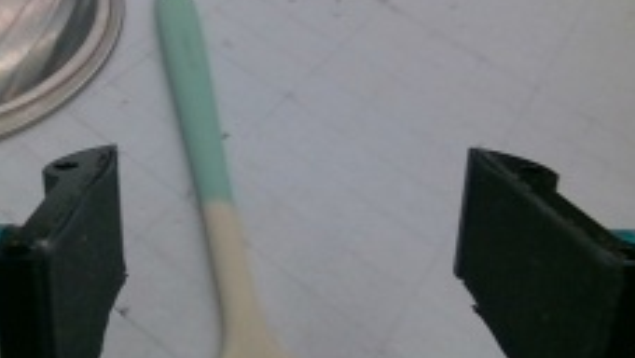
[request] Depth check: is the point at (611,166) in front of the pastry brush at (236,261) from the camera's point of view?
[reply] Nope.
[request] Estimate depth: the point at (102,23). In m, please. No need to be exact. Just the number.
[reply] 0.21
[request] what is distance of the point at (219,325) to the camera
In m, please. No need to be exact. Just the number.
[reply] 0.16
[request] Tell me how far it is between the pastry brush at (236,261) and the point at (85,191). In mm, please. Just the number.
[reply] 90
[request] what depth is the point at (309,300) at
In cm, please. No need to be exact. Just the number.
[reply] 17
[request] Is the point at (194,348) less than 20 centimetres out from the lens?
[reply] Yep.
